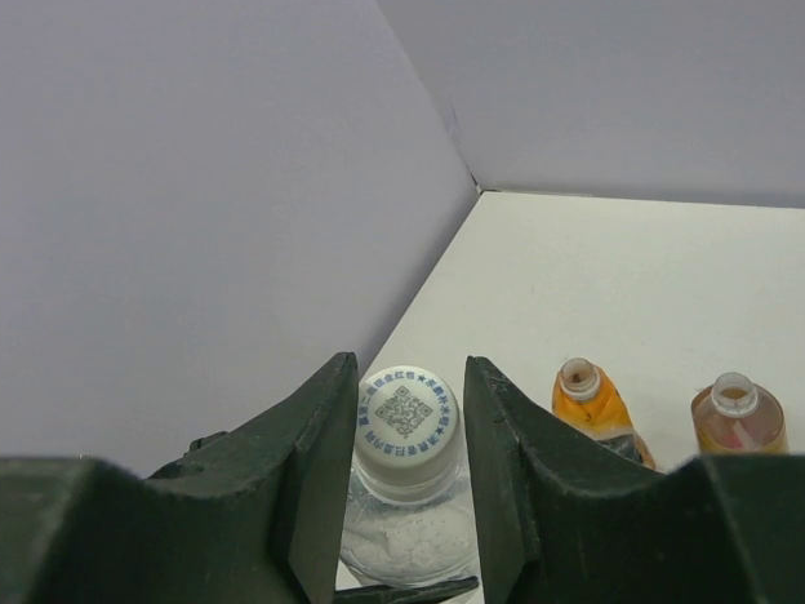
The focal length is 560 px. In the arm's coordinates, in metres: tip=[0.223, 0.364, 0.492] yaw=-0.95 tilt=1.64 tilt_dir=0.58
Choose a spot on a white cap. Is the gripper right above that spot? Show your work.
White cap: at (410, 445)
Where the gripper would land: (415, 369)
Offset right in the picture: about -0.003 m
Offset up in the picture: about -0.021 m
Picture right, in the arm's axes = (cos(yaw), sin(yaw)) = (cos(-0.95), sin(-0.95)) = (0.582, -0.813)
Picture up, in the arm's axes = (-sin(yaw), cos(yaw)) = (0.813, 0.582)
Move = offset right * picture right + offset up * picture up = -0.003 * (0.582, -0.813) + (-0.021) * (0.813, 0.582) = (-0.019, -0.010) m
Goal = tip + move = (0.223, 0.364) + (-0.019, -0.010) = (0.204, 0.354) m
Length of the move = sqrt((-0.019)^2 + (-0.010)^2) = 0.021 m
Lined up (within 0.02 m)? 0.021 >= 0.02, so no
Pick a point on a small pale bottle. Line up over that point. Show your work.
Small pale bottle: at (737, 413)
Where the gripper would land: (415, 369)
Offset right in the picture: about 0.105 m
Offset up in the picture: about 0.130 m (as if seen from straight overhead; perspective puts the point's pixel below the landing spot)
Picture right, in the arm's axes = (cos(yaw), sin(yaw)) = (cos(-0.95), sin(-0.95)) = (0.582, -0.813)
Picture up, in the arm's axes = (-sin(yaw), cos(yaw)) = (0.813, 0.582)
Move = offset right * picture right + offset up * picture up = 0.105 * (0.582, -0.813) + 0.130 * (0.813, 0.582) = (0.167, -0.010) m
Goal = tip + move = (0.223, 0.364) + (0.167, -0.010) = (0.390, 0.354) m
Length of the move = sqrt(0.167^2 + (-0.010)^2) = 0.167 m
Lined up already (within 0.02 m)? 0.167 >= 0.02, so no
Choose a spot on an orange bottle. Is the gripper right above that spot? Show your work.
Orange bottle: at (590, 407)
Where the gripper would land: (415, 369)
Offset right in the picture: about 0.005 m
Offset up in the picture: about 0.154 m (as if seen from straight overhead; perspective puts the point's pixel below the landing spot)
Picture right, in the arm's axes = (cos(yaw), sin(yaw)) = (cos(-0.95), sin(-0.95)) = (0.582, -0.813)
Picture up, in the arm's axes = (-sin(yaw), cos(yaw)) = (0.813, 0.582)
Move = offset right * picture right + offset up * picture up = 0.005 * (0.582, -0.813) + 0.154 * (0.813, 0.582) = (0.128, 0.086) m
Goal = tip + move = (0.223, 0.364) + (0.128, 0.086) = (0.351, 0.450) m
Length of the move = sqrt(0.128^2 + 0.086^2) = 0.154 m
Lined up (within 0.02 m)? 0.154 >= 0.02, so no
